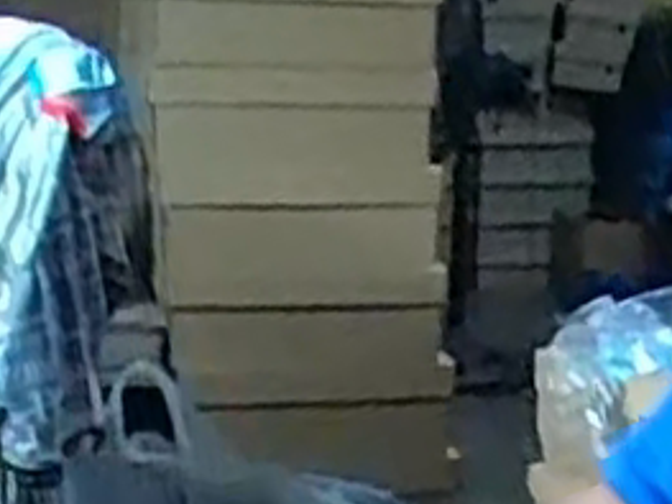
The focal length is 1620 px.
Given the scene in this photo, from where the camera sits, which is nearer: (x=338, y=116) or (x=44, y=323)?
(x=44, y=323)

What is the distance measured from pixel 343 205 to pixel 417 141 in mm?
124

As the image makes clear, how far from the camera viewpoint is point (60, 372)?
1161 millimetres

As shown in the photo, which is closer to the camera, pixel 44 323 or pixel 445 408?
pixel 44 323

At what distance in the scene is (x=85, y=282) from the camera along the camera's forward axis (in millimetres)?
1225

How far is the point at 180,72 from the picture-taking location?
1.849 meters

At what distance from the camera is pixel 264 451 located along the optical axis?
6.135 ft

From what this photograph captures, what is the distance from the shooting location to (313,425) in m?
1.907

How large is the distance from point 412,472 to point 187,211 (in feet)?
1.397

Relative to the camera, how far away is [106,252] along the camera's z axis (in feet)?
4.124

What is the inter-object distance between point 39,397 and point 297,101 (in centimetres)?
83.2

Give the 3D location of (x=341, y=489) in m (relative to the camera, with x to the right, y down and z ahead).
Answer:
(0.005, 0.260, 1.763)

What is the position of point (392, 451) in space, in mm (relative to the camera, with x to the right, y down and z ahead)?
(68, 242, 1955)

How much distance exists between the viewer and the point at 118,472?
5.786ft

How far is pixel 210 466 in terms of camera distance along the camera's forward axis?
1834mm

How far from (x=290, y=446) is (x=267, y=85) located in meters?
0.422

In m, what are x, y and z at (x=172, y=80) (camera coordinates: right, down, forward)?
(-0.186, -0.194, 1.840)

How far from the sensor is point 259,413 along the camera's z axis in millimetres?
1877

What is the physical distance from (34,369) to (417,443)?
2.954 feet

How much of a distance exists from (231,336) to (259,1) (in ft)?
1.287
